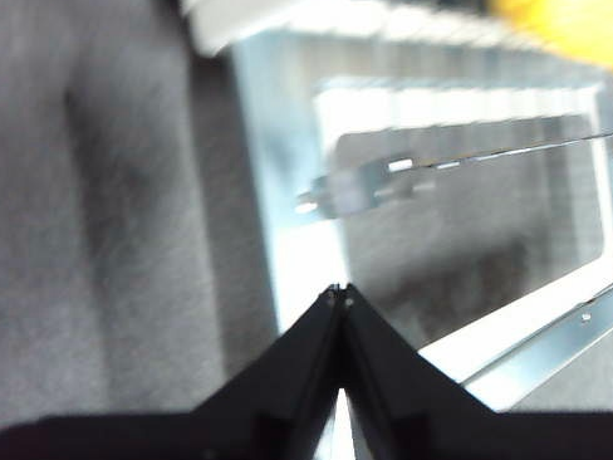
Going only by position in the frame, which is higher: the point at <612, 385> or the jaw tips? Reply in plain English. In the frame, the jaw tips appear higher than the point at <612, 385>.
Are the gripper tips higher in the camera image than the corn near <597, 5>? No.
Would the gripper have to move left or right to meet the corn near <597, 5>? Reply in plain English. The corn near <597, 5> lies to the gripper's right.
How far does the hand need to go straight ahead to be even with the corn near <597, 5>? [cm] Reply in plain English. Along where the gripper points, the separation between its tips and the corn near <597, 5> is 14.9 cm.
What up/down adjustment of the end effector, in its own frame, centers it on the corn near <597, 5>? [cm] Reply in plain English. The TCP, moving up or down in the gripper frame to center on the corn near <597, 5>, needs to go 5.8 cm up.
